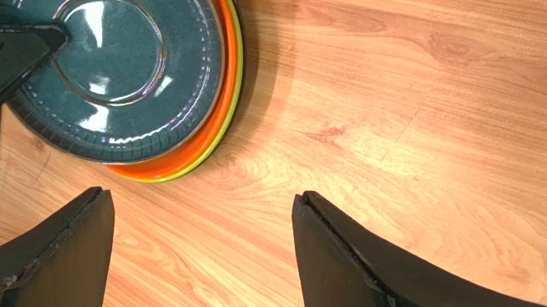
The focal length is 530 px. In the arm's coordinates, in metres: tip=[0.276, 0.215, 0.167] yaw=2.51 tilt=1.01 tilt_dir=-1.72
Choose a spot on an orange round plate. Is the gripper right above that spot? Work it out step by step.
Orange round plate: at (169, 163)
Going straight down, the gripper lands at: (384, 161)
Offset right in the image ~ -0.121 m
Offset up in the image ~ -0.003 m
Image right, in the arm's axes = (cos(yaw), sin(yaw)) = (cos(2.51), sin(2.51)) = (-0.807, 0.590)
Image up, in the arm's axes = (-sin(yaw), cos(yaw)) = (-0.590, -0.807)
Move = offset right * image right + offset up * image up = -0.121 * (-0.807, 0.590) + (-0.003) * (-0.590, -0.807) = (0.099, -0.069) m
Target = tip + move = (0.276, 0.215) + (0.099, -0.069) = (0.375, 0.146) m
Length of the move = sqrt(0.099**2 + (-0.069)**2) = 0.121 m
Lined up (within 0.02 m)? 0.121 >= 0.02, so no
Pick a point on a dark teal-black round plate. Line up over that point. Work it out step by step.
Dark teal-black round plate: at (118, 101)
Going straight down, the gripper lands at: (384, 161)
Offset right in the image ~ -0.138 m
Offset up in the image ~ 0.034 m
Image right, in the arm's axes = (cos(yaw), sin(yaw)) = (cos(2.51), sin(2.51)) = (-0.807, 0.590)
Image up, in the arm's axes = (-sin(yaw), cos(yaw)) = (-0.590, -0.807)
Move = offset right * image right + offset up * image up = -0.138 * (-0.807, 0.590) + 0.034 * (-0.590, -0.807) = (0.091, -0.109) m
Target = tip + move = (0.276, 0.215) + (0.091, -0.109) = (0.367, 0.106) m
Length of the move = sqrt(0.091**2 + (-0.109)**2) = 0.142 m
Lined up before moving (within 0.02 m)? 0.142 >= 0.02, so no
